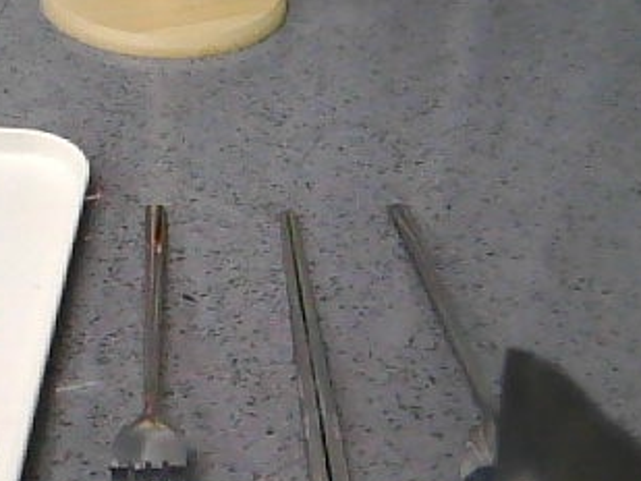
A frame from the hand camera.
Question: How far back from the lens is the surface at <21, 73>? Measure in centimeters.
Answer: 53.2cm.

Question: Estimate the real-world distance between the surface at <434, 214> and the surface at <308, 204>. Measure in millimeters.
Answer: 57mm.

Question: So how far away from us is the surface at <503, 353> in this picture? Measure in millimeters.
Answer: 401mm.

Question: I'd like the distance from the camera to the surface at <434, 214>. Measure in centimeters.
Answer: 46.8cm.

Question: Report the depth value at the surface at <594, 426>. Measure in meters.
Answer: 0.104m.

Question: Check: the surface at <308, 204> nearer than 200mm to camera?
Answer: No.

